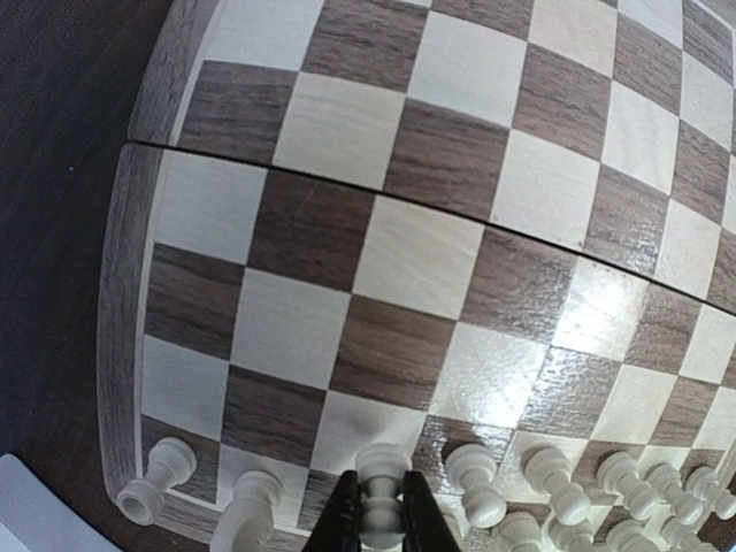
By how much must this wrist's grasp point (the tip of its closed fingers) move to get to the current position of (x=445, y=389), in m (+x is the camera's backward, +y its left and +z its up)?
(-0.018, -0.019, 0.023)

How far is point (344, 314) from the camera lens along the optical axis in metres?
0.107

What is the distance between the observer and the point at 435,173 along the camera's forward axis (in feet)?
0.330

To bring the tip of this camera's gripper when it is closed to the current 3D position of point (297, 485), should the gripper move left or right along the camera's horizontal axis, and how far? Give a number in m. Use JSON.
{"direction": "left", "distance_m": 0.028}

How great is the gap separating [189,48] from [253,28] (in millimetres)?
21

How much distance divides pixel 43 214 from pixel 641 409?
25.5 centimetres

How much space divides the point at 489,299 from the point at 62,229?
0.553ft

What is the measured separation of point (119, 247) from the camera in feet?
0.335

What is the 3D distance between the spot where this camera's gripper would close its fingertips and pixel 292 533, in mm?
56

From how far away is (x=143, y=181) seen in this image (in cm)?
9.9

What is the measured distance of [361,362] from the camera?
10.9 cm

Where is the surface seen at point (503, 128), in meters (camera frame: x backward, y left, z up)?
(-0.099, -0.035, 0.045)

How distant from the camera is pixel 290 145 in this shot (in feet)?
0.324

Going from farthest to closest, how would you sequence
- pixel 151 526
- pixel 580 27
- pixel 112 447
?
pixel 151 526, pixel 112 447, pixel 580 27

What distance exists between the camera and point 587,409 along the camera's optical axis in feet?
0.371

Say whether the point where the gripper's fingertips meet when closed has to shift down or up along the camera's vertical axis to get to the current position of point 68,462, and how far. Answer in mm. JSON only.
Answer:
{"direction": "down", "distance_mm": 39}

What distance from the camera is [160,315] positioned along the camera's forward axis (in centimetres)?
10.6

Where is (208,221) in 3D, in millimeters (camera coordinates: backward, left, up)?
(-102, 48, 19)

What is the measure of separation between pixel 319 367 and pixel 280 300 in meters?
0.022

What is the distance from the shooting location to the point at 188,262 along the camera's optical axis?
0.339 ft

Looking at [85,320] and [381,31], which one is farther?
[85,320]

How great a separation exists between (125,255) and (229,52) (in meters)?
0.069

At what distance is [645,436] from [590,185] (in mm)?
96

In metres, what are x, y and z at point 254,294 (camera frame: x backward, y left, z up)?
(-0.105, 0.035, -0.002)

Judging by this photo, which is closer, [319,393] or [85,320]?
[319,393]

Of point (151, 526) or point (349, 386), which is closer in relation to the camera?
point (349, 386)

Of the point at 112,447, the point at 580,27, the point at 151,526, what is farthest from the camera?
the point at 151,526
